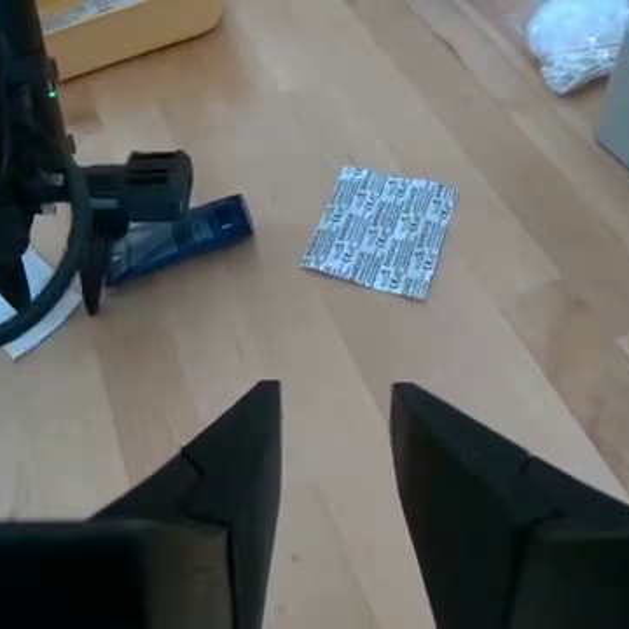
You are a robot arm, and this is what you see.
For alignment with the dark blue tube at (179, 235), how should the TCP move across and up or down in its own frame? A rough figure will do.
The sideways and vertical offset from the gripper's axis to the dark blue tube at (179, 235) is 3 inches left and 1 inch down.

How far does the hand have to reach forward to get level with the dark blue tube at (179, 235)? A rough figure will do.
The dark blue tube at (179, 235) is 10 inches ahead.

